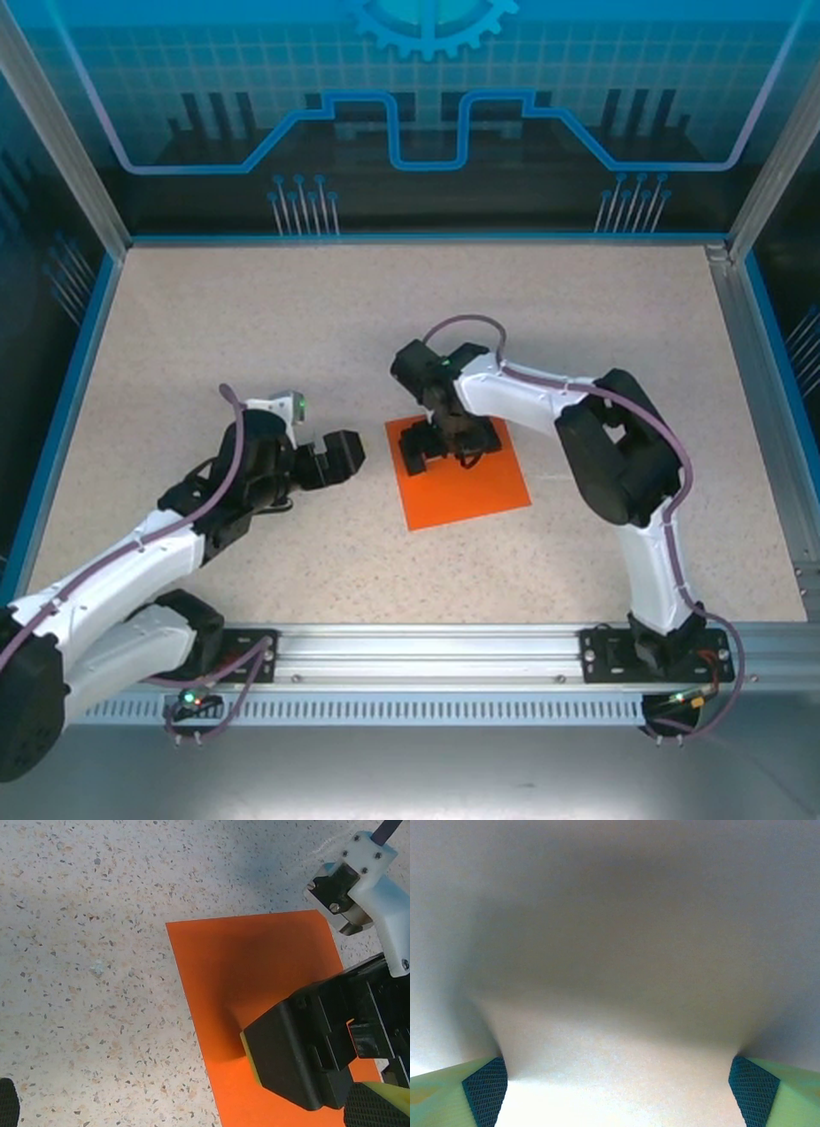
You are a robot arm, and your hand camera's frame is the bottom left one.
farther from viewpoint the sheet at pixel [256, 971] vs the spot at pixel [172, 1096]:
the sheet at pixel [256, 971]
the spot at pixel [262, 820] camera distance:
0.329 m
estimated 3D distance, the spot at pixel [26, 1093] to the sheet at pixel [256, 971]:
0.180 m
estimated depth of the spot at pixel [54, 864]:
0.195 m
